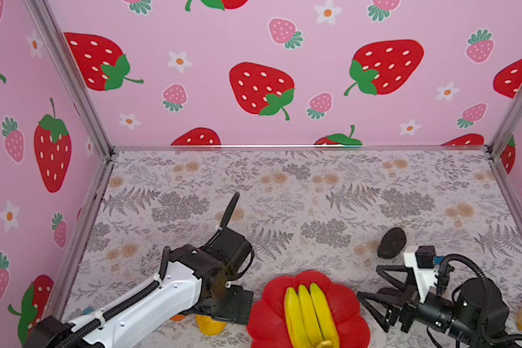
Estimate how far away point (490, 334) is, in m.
0.634
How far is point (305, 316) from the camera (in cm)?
87.7
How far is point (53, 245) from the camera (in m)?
1.010
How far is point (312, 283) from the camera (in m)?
0.918
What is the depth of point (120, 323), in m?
0.480
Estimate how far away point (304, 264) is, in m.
0.997
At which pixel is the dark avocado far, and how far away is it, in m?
(392, 241), 0.995 m
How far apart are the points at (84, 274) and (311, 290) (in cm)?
54.7
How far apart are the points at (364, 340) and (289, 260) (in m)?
0.263
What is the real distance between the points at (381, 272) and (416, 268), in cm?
12.3
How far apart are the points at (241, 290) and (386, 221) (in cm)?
47.2
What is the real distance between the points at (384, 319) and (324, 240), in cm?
35.7
